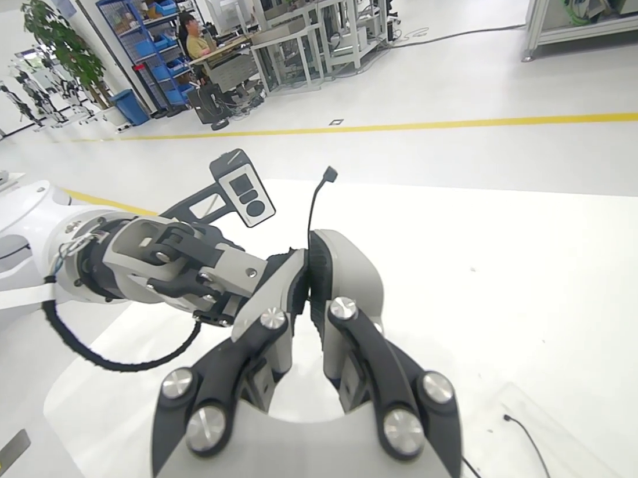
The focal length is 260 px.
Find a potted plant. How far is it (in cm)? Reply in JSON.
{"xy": [49, 26], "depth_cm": 377.3}
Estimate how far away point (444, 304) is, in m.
0.324
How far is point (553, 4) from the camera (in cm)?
207.0
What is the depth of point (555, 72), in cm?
202.7
